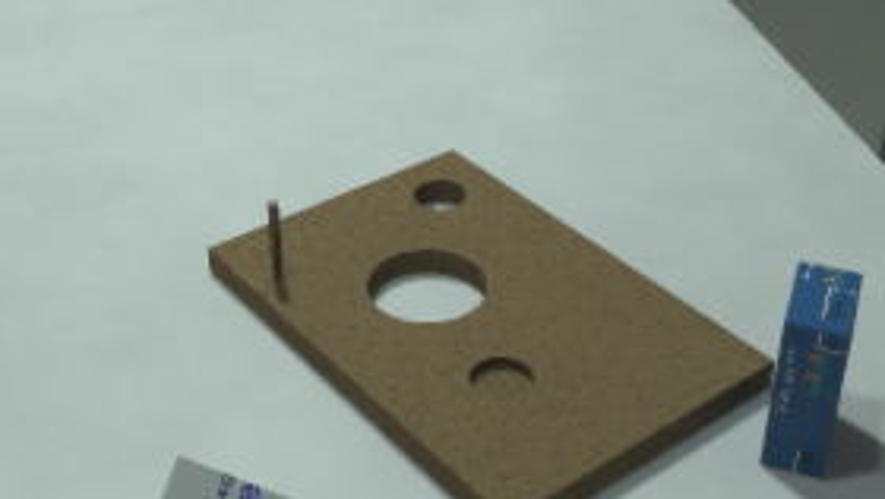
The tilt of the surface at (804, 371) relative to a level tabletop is 90 deg.
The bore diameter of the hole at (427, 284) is 5cm.
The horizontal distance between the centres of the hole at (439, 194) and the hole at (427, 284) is 6cm.
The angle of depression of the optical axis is 35 deg.
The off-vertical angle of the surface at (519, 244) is 90 deg.
